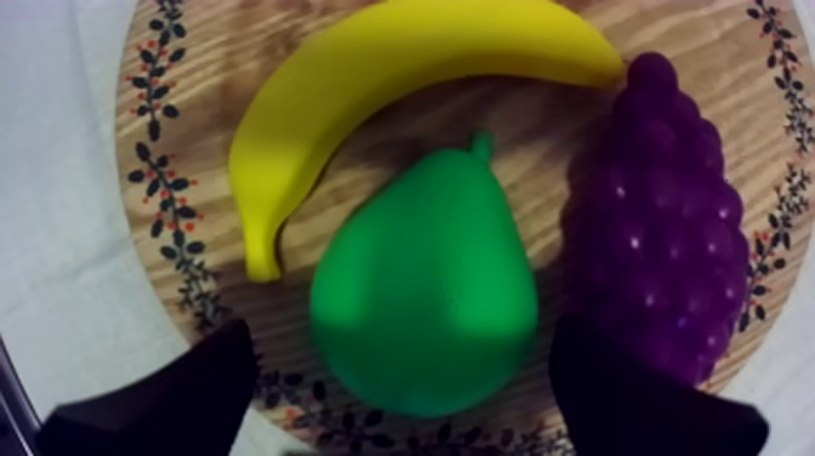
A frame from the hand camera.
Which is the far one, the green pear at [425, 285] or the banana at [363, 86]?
banana
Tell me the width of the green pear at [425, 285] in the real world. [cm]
6.0
